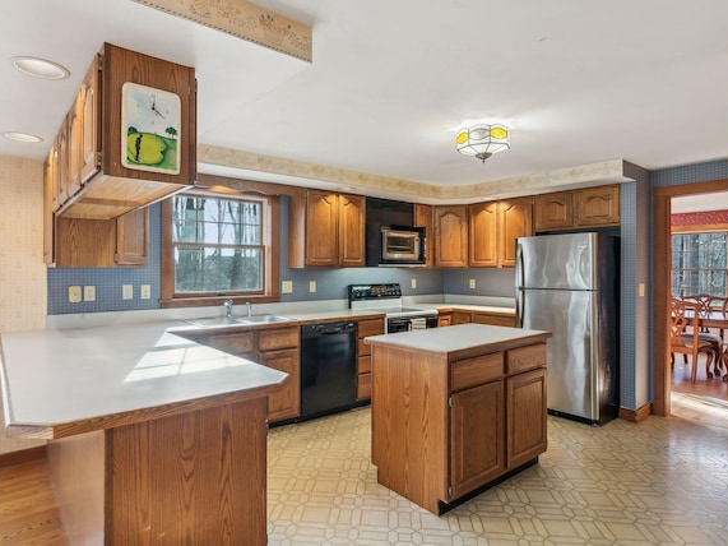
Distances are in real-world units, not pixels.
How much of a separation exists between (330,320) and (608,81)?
8.80ft

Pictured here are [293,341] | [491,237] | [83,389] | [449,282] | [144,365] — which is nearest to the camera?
[83,389]

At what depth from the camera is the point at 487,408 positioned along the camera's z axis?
2.53m

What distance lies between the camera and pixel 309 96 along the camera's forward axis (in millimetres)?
2397

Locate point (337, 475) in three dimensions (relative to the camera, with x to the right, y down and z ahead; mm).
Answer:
(-177, 1328, 2857)

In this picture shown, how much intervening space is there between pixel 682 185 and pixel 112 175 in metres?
4.51

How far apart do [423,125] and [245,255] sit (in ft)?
7.06

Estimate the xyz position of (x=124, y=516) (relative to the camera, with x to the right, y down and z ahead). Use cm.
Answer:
(-73, 74, 131)

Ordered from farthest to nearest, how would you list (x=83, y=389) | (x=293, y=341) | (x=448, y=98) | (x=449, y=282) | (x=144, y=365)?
1. (x=449, y=282)
2. (x=293, y=341)
3. (x=448, y=98)
4. (x=144, y=365)
5. (x=83, y=389)

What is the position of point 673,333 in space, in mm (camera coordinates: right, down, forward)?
(3834, 750, 5439)

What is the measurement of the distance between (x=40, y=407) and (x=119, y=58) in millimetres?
1180

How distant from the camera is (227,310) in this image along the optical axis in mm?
3803

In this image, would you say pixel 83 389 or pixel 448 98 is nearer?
pixel 83 389

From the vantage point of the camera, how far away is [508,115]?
8.88 feet

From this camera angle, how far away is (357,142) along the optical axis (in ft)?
10.8

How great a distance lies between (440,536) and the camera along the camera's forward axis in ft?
7.21

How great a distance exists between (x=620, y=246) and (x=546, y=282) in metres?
0.74

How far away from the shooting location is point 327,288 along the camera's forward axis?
4667 millimetres

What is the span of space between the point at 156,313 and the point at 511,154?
126 inches

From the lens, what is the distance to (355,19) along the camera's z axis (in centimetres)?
166

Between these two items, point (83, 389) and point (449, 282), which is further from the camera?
point (449, 282)

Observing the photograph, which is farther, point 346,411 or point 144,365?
point 346,411

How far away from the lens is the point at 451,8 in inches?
63.1
